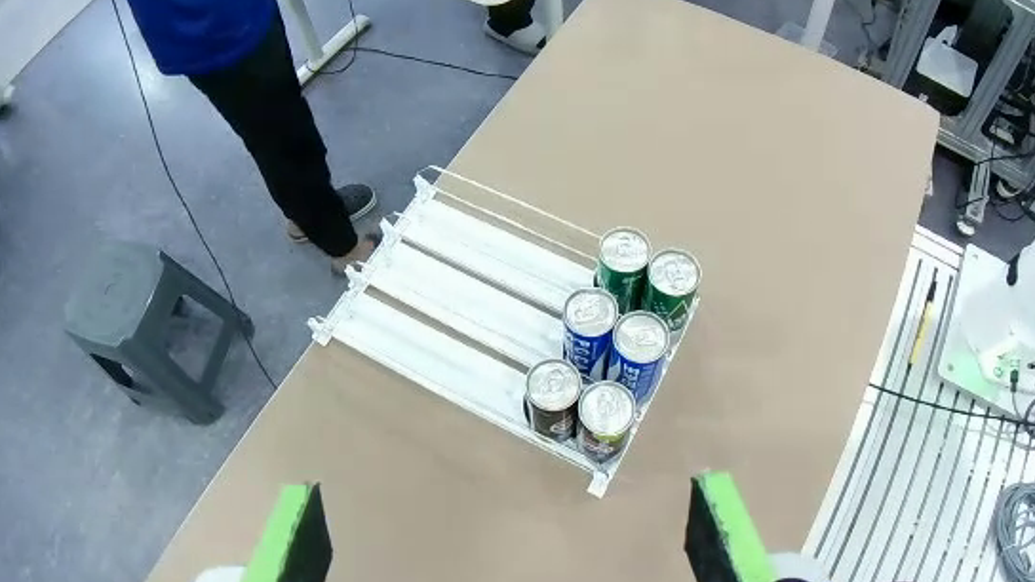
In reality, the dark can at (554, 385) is 4.6 cm wide.
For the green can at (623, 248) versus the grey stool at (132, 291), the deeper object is the grey stool.
